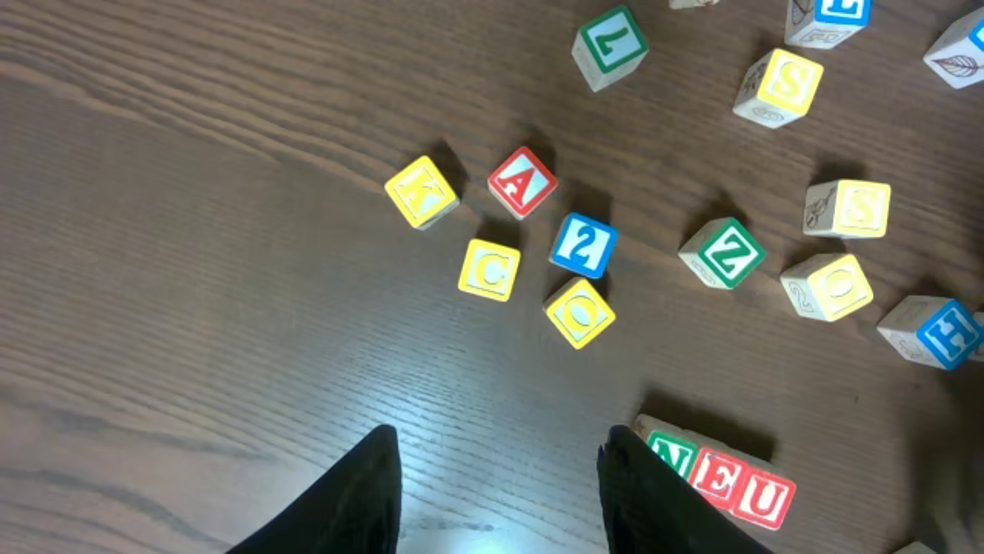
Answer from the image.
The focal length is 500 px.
Q1. If the image gets a direction arrow showing which way the yellow-faced cube near (578, 313) must move to reach the gripper, does it point left or right?
A1. Left.

Q2. To bring the green-edged cube near (723, 254) and the gripper together by moving only the gripper, which way should it go in the camera view: right or left?
A2. Right.

